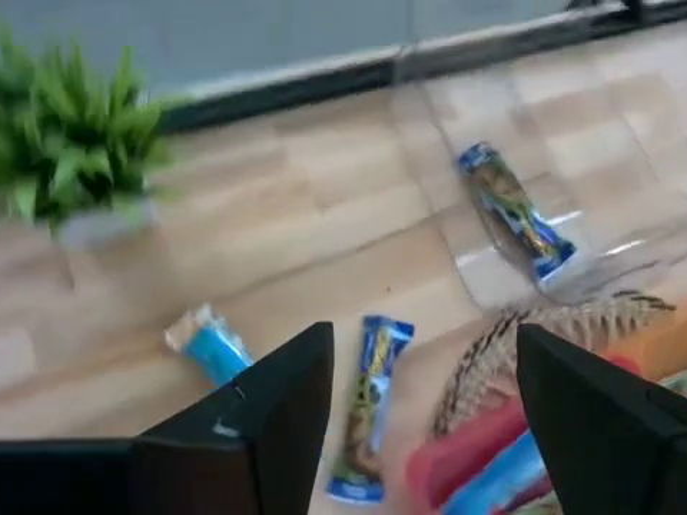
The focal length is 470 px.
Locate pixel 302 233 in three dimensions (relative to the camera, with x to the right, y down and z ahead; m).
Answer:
(-0.032, -0.019, 0.379)

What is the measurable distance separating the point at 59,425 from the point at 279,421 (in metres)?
0.313

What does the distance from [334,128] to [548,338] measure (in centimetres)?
34.7

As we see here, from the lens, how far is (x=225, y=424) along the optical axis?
0.063 meters

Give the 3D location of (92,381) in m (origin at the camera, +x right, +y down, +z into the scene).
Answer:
(-0.168, 0.083, 0.324)

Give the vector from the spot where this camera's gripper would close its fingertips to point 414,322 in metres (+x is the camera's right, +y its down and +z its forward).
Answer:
(0.038, 0.033, 0.266)

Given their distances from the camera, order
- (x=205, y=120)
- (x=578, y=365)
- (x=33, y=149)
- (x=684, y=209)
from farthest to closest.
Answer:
(x=684, y=209), (x=205, y=120), (x=33, y=149), (x=578, y=365)

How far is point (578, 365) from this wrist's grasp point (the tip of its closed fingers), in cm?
3.8

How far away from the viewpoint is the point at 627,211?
44.3 centimetres

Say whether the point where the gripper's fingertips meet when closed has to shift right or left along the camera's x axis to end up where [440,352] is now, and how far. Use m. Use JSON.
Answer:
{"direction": "right", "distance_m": 0.059}

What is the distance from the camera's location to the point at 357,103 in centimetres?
42.1

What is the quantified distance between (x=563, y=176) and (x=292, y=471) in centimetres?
44.4

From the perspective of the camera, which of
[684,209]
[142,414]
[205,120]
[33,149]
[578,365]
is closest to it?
[578,365]

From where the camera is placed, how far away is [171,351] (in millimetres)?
338

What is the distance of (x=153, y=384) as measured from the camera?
330 millimetres

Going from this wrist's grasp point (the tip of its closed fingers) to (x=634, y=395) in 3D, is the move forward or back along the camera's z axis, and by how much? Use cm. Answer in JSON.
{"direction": "back", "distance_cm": 4.2}

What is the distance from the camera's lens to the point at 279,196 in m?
0.384

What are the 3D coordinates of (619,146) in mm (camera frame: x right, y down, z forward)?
(289, -117, 463)

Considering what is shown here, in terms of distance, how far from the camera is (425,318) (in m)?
0.377

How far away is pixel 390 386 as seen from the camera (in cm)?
35.6

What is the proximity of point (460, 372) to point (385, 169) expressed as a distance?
18.4cm

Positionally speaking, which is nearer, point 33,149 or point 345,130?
point 33,149

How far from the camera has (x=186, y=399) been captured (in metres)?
0.331

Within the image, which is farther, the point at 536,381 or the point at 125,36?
the point at 125,36

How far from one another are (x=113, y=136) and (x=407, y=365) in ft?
0.825

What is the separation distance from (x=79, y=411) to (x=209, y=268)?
126 millimetres
